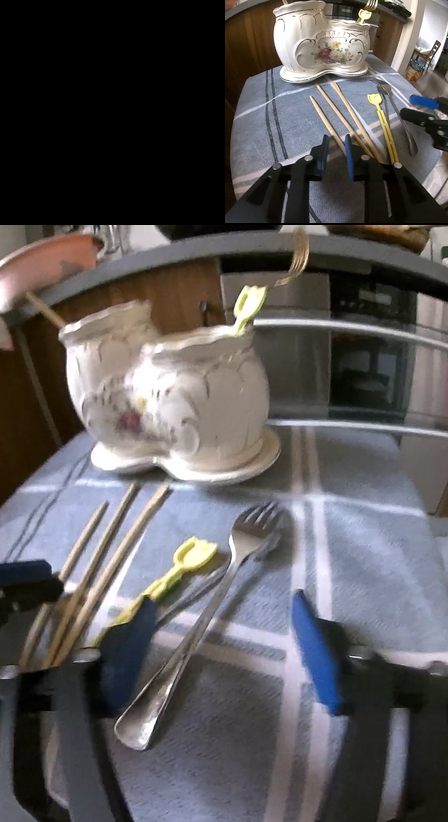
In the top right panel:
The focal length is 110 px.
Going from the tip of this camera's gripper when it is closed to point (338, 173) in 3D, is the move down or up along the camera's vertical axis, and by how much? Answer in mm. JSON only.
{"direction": "down", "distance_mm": 34}

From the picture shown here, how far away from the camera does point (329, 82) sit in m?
0.203

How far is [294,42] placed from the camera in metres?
0.115

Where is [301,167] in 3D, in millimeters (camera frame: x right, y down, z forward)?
(-24, 39, 64)

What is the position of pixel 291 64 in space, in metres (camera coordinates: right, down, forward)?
(-0.073, -0.077, 0.149)

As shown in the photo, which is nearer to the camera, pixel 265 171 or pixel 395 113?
pixel 265 171

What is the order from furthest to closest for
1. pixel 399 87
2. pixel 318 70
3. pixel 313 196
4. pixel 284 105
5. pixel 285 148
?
1. pixel 399 87
2. pixel 318 70
3. pixel 284 105
4. pixel 285 148
5. pixel 313 196

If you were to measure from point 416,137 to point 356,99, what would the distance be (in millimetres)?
129

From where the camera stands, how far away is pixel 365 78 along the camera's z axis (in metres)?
0.222

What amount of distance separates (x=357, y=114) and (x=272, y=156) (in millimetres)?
134

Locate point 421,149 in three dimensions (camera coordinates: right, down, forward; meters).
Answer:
(0.139, 0.062, 0.123)

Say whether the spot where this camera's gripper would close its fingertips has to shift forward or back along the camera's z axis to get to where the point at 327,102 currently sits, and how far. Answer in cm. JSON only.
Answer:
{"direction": "forward", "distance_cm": 3.9}

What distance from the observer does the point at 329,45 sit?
0.465 feet

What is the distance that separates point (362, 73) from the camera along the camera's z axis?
19.4cm

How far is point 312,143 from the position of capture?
0.413 ft

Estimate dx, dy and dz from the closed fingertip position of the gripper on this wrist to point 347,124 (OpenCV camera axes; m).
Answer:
(0.016, -0.018, 0.014)

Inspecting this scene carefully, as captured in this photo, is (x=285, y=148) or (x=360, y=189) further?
(x=285, y=148)

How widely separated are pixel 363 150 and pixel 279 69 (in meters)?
0.259

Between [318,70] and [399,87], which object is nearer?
[318,70]

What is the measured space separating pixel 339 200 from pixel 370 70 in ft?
0.895

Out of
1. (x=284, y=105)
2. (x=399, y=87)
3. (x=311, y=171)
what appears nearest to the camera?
(x=311, y=171)

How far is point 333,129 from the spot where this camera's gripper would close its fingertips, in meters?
0.015

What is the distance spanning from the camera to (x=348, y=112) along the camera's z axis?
0.527 feet

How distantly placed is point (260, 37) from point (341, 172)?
54.0cm

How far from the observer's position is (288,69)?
0.164 m

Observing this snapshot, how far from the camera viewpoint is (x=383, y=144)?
13.0 centimetres

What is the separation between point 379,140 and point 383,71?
204 mm
